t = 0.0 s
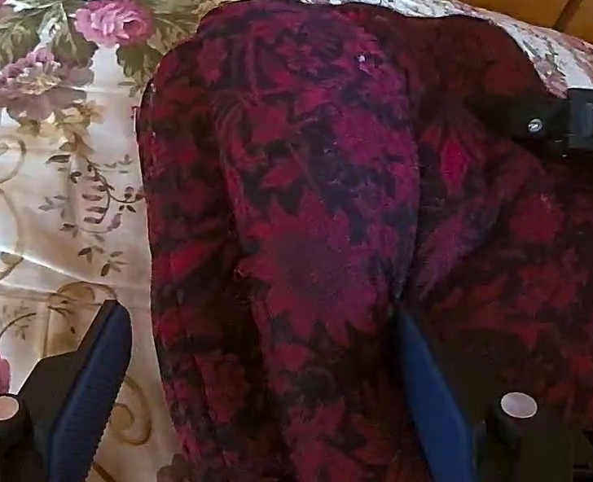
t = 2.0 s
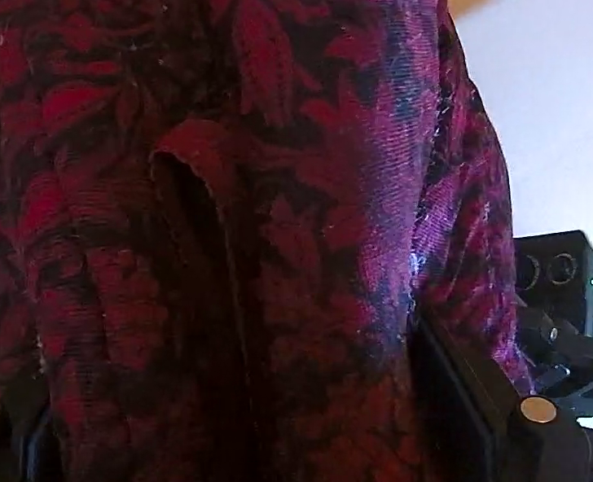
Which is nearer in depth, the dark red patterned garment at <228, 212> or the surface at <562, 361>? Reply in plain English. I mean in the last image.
Comparing the dark red patterned garment at <228, 212> with the surface at <562, 361>, the nearer to the camera is the dark red patterned garment at <228, 212>.
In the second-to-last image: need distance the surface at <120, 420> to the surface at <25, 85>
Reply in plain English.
The surface at <120, 420> and the surface at <25, 85> sit about 7.3 inches from each other.
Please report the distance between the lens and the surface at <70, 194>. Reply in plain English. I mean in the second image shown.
The camera is separated from the surface at <70, 194> by 3.2 inches.
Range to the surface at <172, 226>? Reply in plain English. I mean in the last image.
The camera sees the surface at <172, 226> at a depth of 3.4 inches.
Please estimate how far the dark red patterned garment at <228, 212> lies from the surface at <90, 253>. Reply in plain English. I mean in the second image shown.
The segment joining the dark red patterned garment at <228, 212> and the surface at <90, 253> has a length of 1.0 inches.
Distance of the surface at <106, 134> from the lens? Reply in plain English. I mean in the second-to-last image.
The scene depth at the surface at <106, 134> is 9.2 inches.
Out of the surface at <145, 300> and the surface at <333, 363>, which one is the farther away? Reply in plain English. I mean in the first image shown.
Comparing the surface at <145, 300> with the surface at <333, 363>, the object at greater depth is the surface at <145, 300>.
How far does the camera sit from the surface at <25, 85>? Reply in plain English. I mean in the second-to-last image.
Along the camera's viewing axis, the surface at <25, 85> is 9.2 inches out.
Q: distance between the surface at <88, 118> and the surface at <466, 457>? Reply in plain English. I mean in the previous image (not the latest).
Measured in 3D, the distance from the surface at <88, 118> to the surface at <466, 457> is 9.1 inches.
